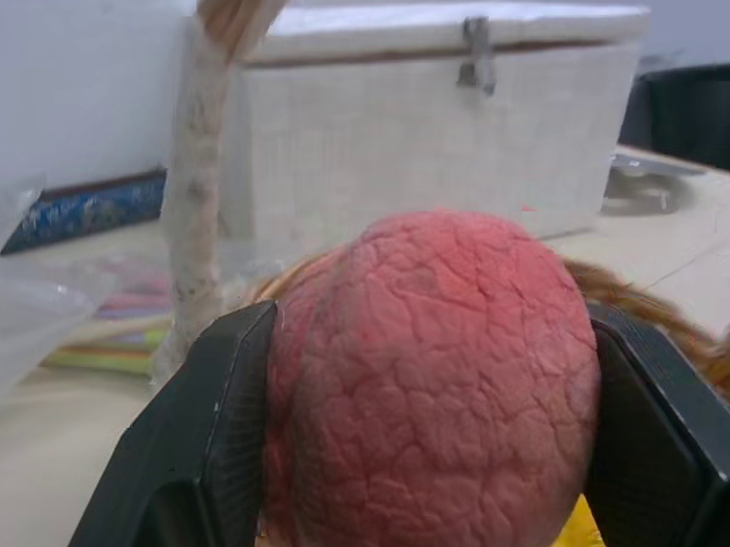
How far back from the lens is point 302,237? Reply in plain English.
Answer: 421 mm.
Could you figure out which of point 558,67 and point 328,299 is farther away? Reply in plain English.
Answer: Probably point 558,67.
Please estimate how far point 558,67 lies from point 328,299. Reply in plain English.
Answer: About 406 mm, straight-line.
